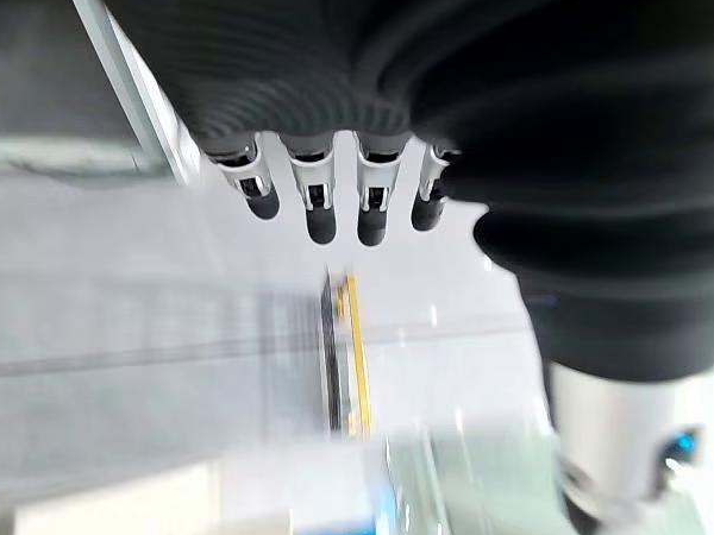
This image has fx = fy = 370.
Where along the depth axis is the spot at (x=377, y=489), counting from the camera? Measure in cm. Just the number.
64

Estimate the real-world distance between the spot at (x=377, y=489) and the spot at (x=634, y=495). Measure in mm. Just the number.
587

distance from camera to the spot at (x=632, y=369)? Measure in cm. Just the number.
9

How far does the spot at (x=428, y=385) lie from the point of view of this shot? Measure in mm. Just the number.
720

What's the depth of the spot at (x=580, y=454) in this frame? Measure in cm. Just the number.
15

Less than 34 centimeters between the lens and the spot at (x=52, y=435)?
No.

